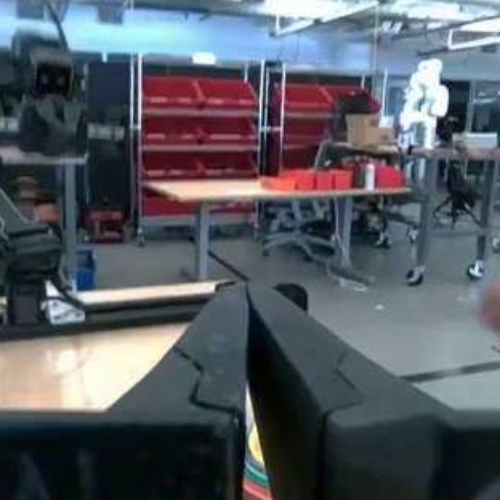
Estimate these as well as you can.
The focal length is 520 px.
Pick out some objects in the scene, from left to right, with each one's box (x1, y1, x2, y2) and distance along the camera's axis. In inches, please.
metal shelving rack: [131, 54, 266, 242], 173.2 in
red storage bin: [141, 152, 202, 179], 172.5 in
red storage bin: [143, 75, 204, 107], 170.2 in
red storage bin: [143, 117, 202, 146], 171.4 in
wooden workbench: [144, 179, 410, 280], 129.6 in
red storage bin: [196, 79, 258, 111], 176.3 in
red storage bin: [197, 152, 258, 179], 177.3 in
red storage bin: [199, 117, 258, 144], 175.3 in
office chair: [261, 138, 335, 260], 179.0 in
red storage bin: [279, 170, 317, 191], 135.5 in
red storage bin: [325, 170, 354, 191], 137.6 in
cardboard box: [346, 114, 396, 146], 156.3 in
red storage bin: [375, 163, 405, 189], 141.9 in

